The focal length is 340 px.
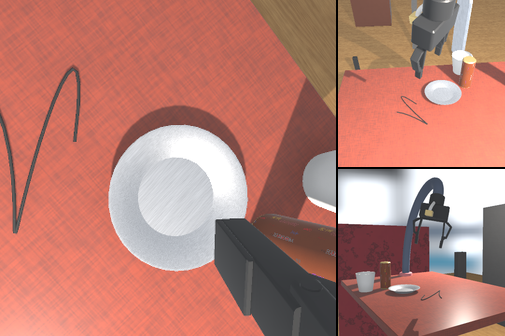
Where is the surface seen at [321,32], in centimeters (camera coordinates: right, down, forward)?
(61.8, -55.5, 147.0)

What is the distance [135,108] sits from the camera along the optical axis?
1.152ft

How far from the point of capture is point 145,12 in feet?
1.160

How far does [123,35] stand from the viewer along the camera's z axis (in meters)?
0.346

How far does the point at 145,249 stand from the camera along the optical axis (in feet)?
1.120

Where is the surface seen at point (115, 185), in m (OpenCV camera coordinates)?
(-0.053, 0.017, 0.328)

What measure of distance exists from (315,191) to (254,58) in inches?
6.41

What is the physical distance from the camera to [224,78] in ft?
1.256

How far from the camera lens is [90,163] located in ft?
1.103

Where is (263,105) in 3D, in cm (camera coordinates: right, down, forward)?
(10.6, -7.0, 39.8)

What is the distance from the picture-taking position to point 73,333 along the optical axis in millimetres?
332

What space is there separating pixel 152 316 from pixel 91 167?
0.172 meters

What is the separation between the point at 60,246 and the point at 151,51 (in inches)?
8.81

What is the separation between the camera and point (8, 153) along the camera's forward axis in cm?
30.8

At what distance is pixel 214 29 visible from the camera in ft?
1.243
